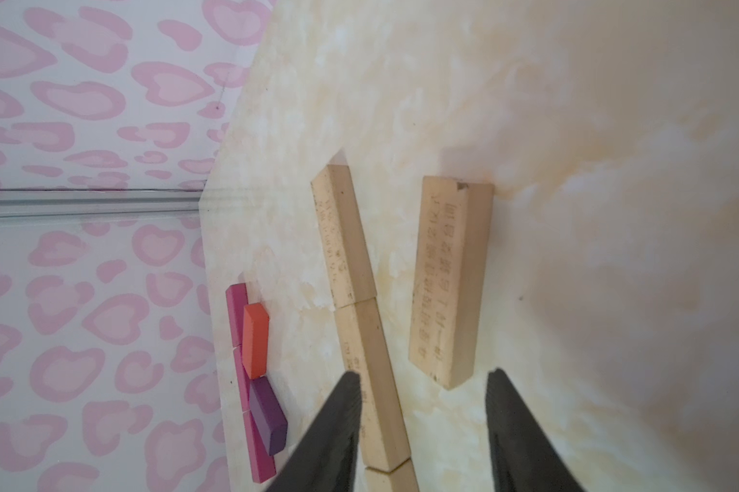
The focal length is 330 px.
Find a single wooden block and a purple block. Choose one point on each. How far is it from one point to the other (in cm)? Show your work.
Single wooden block: at (451, 280), depth: about 12.1 cm
Purple block: at (268, 420), depth: about 28.5 cm
Gap in the image plane: about 20.8 cm
Depth gap = 28.5 - 12.1 = 16.4 cm
Straight-line distance = sqrt(gap in the image plane^2 + depth gap^2) = sqrt(20.8^2 + 16.4^2) = 26.5 cm
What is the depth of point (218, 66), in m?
0.37
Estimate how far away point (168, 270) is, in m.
0.55
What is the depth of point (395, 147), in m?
0.17
